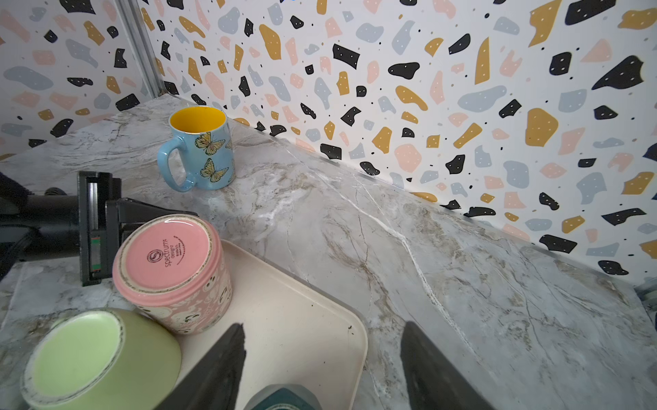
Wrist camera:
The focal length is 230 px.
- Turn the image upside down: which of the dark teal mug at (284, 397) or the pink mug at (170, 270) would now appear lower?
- the pink mug
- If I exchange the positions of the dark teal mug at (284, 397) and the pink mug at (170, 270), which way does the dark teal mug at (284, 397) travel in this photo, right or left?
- left
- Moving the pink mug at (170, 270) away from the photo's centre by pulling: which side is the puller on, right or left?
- left
